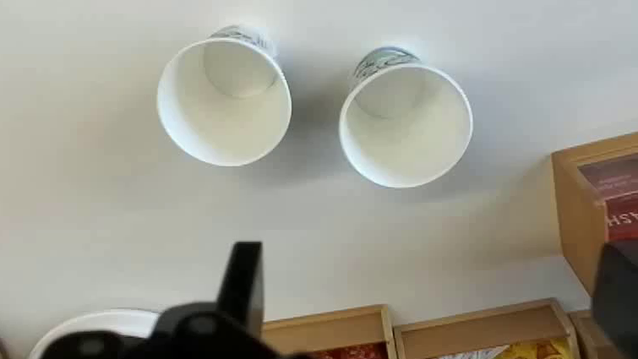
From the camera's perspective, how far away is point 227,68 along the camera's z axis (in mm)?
510

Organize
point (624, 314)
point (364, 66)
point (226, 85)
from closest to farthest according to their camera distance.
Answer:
point (624, 314)
point (364, 66)
point (226, 85)

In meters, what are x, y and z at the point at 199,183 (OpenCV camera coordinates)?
(-0.108, 0.004, 0.558)

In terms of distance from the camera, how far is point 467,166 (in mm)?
550

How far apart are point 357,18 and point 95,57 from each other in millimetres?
214

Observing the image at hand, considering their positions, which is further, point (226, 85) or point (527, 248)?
point (527, 248)

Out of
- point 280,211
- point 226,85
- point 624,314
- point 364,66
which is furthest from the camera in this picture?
point 280,211

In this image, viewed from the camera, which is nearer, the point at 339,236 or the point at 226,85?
the point at 226,85

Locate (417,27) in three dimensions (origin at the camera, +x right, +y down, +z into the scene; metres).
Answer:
(0.077, -0.120, 0.496)

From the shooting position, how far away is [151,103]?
0.524 m

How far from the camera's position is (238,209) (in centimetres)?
56.9

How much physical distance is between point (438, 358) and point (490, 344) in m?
0.051

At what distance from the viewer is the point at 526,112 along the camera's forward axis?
0.528 metres

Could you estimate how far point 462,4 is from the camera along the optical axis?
0.488m

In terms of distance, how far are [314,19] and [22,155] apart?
0.284 m

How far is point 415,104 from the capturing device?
1.678 feet

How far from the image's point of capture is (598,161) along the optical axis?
0.524m

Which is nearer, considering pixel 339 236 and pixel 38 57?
pixel 38 57

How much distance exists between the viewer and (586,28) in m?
0.497

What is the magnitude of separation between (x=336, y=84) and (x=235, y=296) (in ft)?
1.323

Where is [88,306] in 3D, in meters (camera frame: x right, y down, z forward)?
(-0.232, 0.128, 0.617)

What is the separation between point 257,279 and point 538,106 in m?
0.442

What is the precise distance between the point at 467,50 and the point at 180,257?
1.055ft
